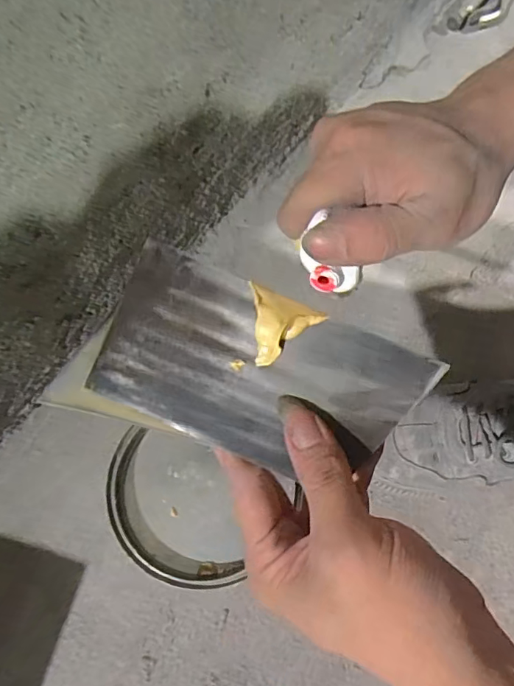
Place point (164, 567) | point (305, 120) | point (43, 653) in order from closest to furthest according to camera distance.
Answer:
point (164, 567) < point (43, 653) < point (305, 120)

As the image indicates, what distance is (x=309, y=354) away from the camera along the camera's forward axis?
0.740 feet

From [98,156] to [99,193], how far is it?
3.1 cm

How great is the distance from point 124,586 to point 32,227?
0.32m

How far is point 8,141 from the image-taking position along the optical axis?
0.31m

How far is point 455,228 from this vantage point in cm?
21.7

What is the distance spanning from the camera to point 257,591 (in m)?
0.21

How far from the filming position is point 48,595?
46.3cm

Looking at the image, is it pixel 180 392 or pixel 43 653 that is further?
pixel 43 653

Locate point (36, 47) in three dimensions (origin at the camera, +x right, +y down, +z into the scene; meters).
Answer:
(-0.112, -0.151, 0.287)

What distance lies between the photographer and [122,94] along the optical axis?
349 mm

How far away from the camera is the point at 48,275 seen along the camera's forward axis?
404 millimetres

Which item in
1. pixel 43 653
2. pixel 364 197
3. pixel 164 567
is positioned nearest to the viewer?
pixel 364 197

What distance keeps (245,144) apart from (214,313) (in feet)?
1.05

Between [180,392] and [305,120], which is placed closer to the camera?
[180,392]

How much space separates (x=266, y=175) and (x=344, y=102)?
0.431 feet

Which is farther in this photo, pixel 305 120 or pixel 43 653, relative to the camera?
pixel 305 120

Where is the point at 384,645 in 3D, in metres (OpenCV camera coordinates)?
(0.047, 0.111, 0.172)

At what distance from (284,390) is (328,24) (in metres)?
0.40

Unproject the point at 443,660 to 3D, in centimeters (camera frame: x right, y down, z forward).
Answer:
(6.8, 11.6, 16.9)

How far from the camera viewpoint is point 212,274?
0.24 meters

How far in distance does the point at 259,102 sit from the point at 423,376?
34.9 centimetres

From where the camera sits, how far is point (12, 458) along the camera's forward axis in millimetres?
499
